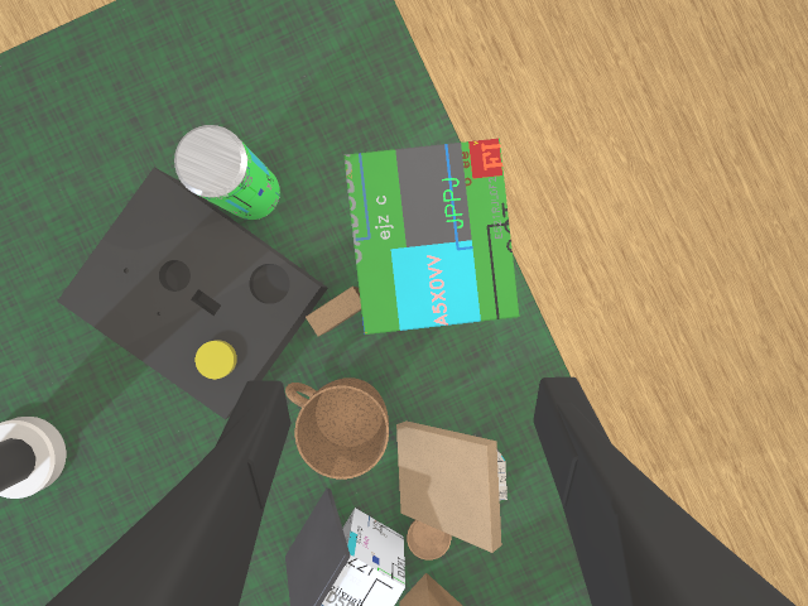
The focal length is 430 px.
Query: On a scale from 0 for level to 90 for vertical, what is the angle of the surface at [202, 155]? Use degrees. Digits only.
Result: 0
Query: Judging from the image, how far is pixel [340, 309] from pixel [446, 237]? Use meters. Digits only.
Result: 0.21
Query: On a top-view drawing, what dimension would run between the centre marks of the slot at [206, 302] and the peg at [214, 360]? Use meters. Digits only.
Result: 0.06
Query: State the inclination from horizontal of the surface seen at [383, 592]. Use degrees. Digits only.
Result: 0
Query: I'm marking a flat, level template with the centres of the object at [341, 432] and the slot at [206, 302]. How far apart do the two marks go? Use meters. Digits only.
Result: 0.20
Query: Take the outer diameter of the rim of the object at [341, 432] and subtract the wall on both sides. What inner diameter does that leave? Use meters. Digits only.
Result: 0.09
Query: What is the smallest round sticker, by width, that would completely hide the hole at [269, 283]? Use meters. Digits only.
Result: 0.04
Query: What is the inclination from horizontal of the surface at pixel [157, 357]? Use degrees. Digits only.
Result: 0
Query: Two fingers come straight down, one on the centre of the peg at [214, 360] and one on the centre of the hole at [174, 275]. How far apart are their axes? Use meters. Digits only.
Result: 0.10
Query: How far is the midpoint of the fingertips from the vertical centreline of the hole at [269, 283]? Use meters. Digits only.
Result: 0.15
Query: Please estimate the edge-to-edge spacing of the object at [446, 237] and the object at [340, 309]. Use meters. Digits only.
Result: 0.01
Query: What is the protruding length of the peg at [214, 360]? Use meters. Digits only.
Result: 0.01
